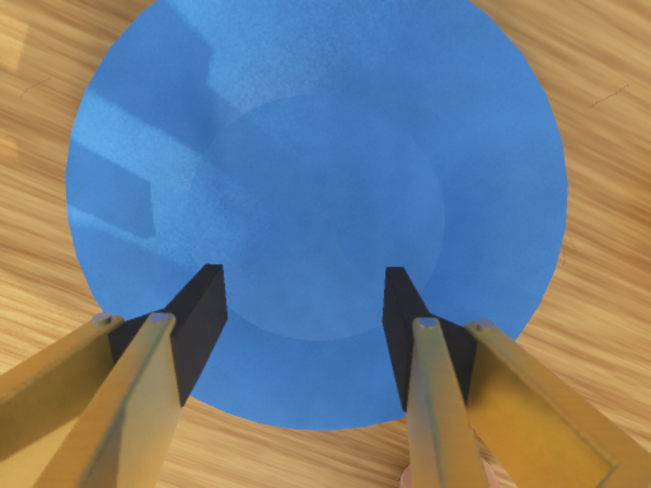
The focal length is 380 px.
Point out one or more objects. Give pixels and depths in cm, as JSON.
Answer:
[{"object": "plate", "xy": [315, 187], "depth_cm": 16.0}]

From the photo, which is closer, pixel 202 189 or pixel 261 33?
pixel 261 33

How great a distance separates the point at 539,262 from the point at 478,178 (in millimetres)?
42

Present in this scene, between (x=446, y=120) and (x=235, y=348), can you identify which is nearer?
(x=446, y=120)

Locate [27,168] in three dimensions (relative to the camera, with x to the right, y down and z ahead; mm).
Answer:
(-127, -32, 164)

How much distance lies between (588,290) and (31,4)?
258 mm

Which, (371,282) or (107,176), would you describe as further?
(371,282)

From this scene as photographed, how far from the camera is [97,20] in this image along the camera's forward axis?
5.66 inches

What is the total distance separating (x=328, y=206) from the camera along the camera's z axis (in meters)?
0.162

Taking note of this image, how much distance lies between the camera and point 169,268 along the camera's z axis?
0.170 metres

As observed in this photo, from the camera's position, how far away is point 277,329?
18.5cm

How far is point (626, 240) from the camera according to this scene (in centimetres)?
16.8

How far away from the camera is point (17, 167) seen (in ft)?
0.539

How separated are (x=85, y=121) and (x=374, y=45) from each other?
0.351 feet

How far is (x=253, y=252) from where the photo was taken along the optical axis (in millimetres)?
171

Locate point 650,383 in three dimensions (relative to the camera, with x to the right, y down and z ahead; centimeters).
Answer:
(16.5, 7.1, 19.5)

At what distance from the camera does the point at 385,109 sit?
14.7 cm
